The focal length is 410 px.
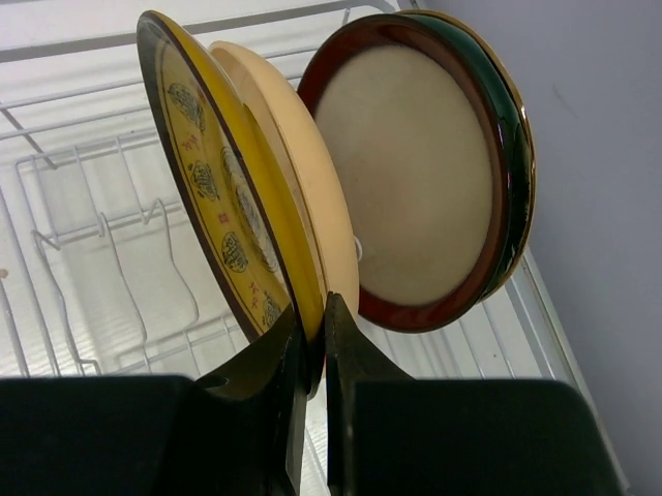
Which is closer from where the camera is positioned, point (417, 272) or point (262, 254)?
point (262, 254)

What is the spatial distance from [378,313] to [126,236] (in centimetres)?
21.1

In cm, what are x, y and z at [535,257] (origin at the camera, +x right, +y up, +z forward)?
(22.6, -0.8, 45.5)

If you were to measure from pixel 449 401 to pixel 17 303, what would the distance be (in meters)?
0.362

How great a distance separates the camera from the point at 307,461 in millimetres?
333

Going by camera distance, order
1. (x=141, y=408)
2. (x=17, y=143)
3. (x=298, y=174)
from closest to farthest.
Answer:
1. (x=141, y=408)
2. (x=298, y=174)
3. (x=17, y=143)

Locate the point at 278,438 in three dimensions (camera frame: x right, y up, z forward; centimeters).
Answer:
(-1.0, -3.5, 7.6)

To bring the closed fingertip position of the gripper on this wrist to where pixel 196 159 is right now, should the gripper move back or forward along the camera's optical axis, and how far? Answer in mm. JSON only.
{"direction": "forward", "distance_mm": 57}

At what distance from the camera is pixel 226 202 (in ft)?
0.698

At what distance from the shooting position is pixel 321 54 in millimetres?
282

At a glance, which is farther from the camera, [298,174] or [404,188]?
[404,188]

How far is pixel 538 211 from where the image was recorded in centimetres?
43.5

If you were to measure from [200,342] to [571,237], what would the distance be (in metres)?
0.367

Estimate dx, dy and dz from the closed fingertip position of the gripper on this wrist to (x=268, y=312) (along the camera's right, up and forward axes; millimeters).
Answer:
(-28, -12, 60)

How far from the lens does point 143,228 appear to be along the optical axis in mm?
335

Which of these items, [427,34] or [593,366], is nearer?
[427,34]

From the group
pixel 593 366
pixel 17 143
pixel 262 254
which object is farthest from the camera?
pixel 593 366

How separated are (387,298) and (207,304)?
149mm

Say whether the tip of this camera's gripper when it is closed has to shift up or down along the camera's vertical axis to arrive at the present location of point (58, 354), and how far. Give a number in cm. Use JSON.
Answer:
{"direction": "down", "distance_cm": 5.8}

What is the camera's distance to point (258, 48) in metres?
0.398

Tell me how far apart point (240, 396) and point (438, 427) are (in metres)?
0.040

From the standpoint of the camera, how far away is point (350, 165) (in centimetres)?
29.9

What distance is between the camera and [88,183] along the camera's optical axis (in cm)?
33.0

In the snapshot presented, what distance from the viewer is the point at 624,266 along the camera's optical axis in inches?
14.58

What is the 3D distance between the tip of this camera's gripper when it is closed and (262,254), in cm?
6.8

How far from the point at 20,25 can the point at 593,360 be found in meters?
0.626

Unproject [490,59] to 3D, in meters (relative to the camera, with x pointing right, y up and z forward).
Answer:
(0.077, 0.094, 0.197)
